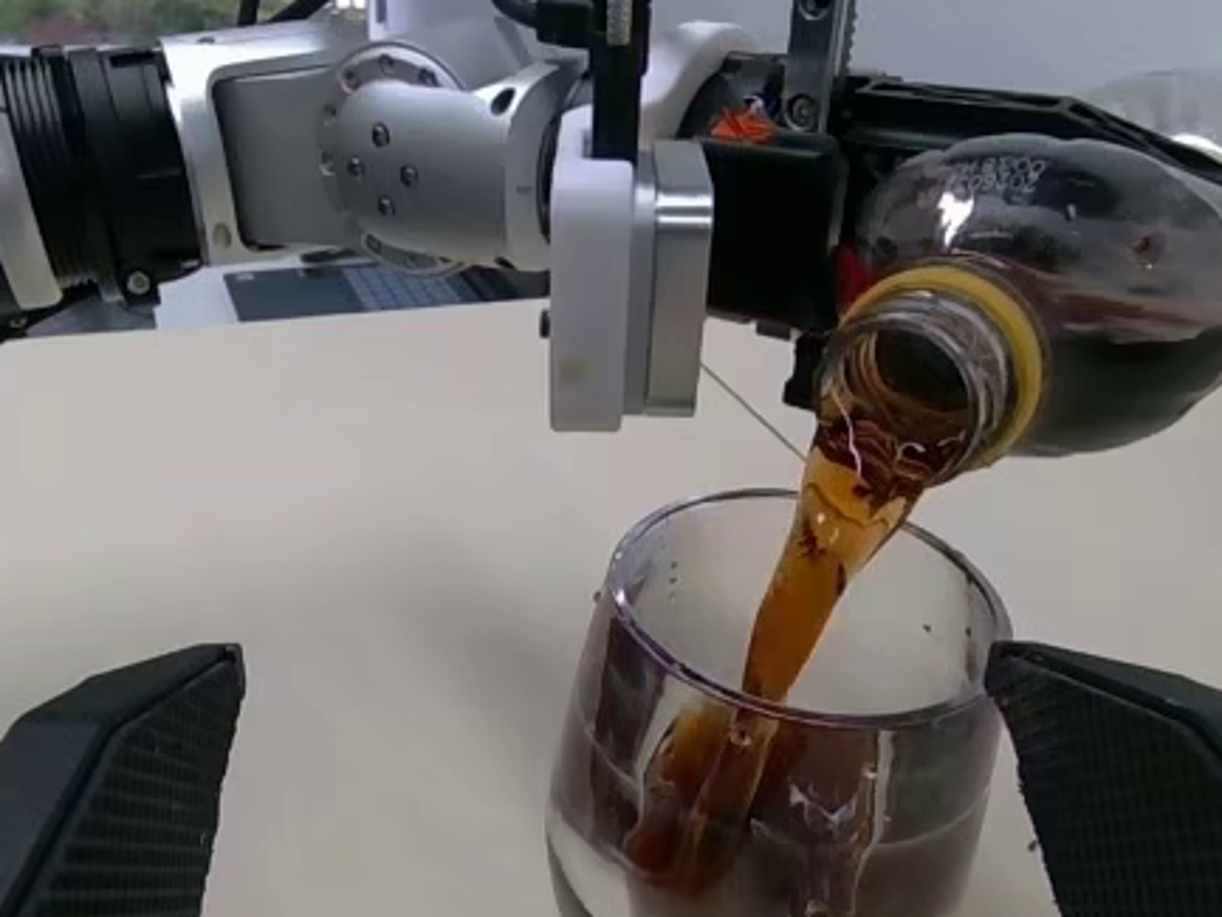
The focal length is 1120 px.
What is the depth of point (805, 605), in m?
0.174
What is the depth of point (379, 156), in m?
0.263
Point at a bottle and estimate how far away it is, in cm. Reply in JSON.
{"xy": [989, 297], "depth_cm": 15.7}
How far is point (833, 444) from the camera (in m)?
0.163
